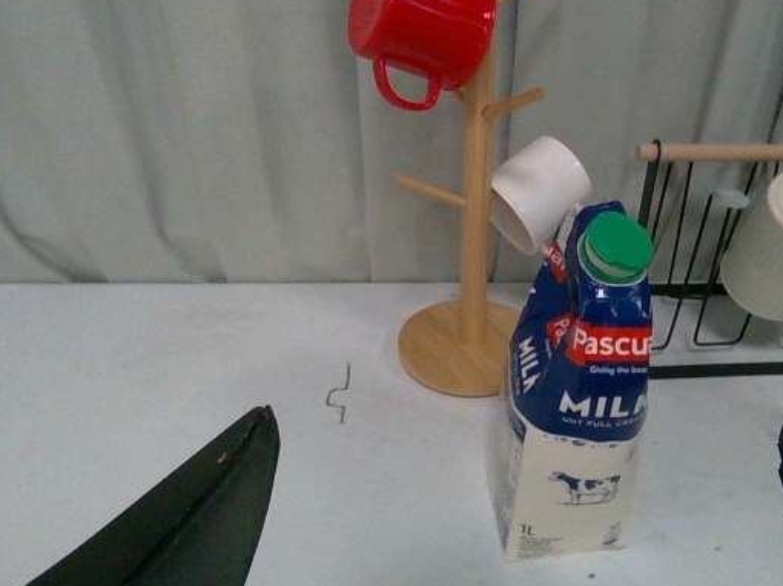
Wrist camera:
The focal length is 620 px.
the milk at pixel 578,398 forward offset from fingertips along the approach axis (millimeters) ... 142
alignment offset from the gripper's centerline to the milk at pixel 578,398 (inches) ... right: 1.8 and down: 4.7
